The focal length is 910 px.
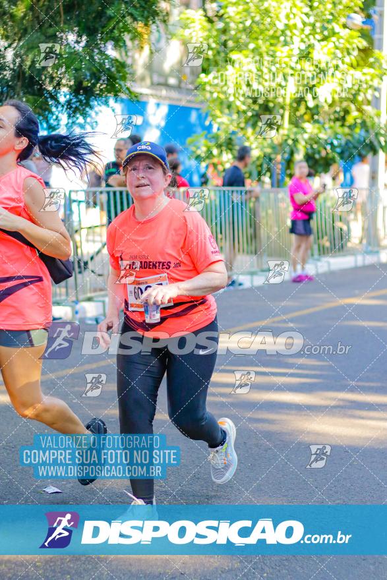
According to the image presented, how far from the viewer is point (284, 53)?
15164 mm

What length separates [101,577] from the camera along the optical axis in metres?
3.52

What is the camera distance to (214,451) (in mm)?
4539

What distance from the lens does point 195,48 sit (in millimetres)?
9047

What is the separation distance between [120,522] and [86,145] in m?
1.91

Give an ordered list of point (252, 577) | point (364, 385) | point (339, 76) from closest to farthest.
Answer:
point (252, 577) < point (364, 385) < point (339, 76)

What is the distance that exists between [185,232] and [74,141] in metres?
0.95

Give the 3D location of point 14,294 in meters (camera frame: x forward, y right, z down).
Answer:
(4.02, -0.80, 0.02)

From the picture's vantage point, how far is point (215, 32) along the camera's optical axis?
55.2 ft

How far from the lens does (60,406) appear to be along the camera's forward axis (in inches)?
166

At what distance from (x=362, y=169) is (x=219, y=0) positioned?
4.53 meters

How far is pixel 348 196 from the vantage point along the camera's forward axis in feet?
43.6

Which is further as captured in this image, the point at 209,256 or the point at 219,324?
the point at 219,324

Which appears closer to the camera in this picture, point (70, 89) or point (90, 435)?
point (90, 435)

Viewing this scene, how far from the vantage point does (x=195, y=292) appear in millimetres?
3895

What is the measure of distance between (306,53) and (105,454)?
12169mm

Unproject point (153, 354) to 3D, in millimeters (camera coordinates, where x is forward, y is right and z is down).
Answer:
(4035, -176, 289)

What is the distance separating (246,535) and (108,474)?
105 centimetres

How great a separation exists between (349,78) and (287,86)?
4.06 ft

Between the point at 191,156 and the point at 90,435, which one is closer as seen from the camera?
the point at 90,435

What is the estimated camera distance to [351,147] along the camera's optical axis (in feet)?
58.0

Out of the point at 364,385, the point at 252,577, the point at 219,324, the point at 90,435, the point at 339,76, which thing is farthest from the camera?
the point at 339,76

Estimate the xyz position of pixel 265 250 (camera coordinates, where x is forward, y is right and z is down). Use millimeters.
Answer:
(13938, 1105, -613)
